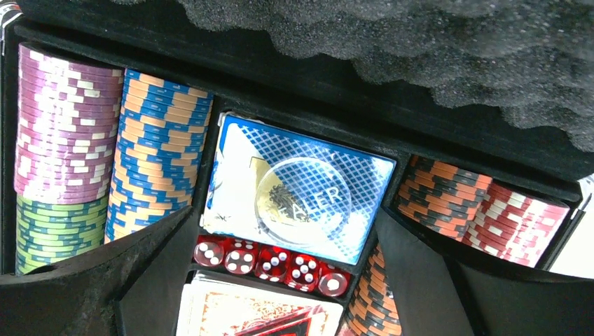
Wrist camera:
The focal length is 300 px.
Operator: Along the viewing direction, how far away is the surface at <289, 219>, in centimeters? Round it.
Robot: It's 16 centimeters away.
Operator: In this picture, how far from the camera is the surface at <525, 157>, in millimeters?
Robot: It's about 141 millimeters away.
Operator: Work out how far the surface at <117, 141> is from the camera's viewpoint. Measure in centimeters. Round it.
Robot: Approximately 14 centimeters.
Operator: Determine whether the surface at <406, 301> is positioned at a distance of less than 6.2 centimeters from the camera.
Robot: Nope.
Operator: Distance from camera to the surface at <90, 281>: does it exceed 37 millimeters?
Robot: Yep.
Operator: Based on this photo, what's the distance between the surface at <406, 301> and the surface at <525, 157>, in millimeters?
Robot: It's about 91 millimeters.
